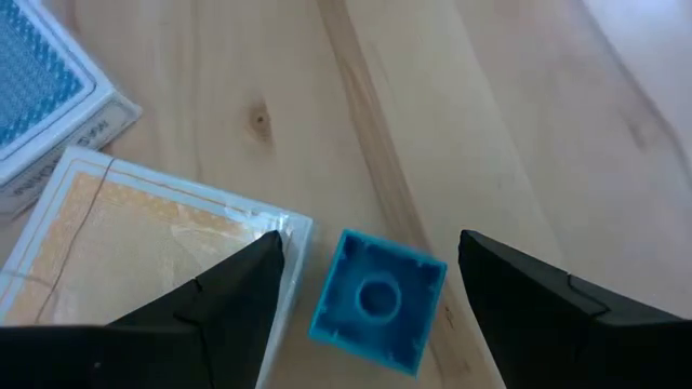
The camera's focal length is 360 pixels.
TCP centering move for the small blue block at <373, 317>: Left: 0.2 centimeters / down: 1.7 centimeters
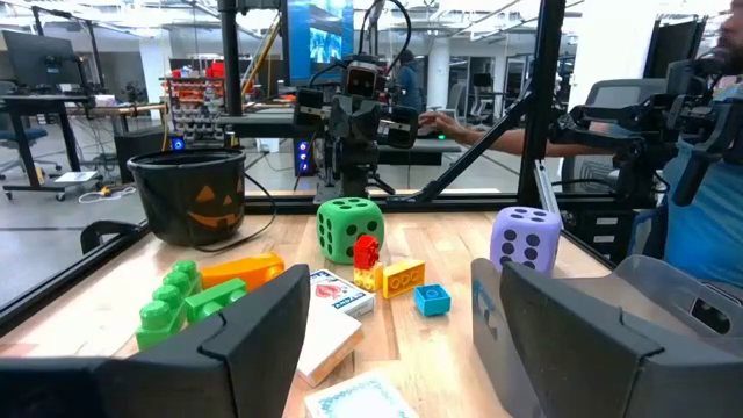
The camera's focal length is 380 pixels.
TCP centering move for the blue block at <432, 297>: Right: 5.4 centimeters / down: 18.0 centimeters
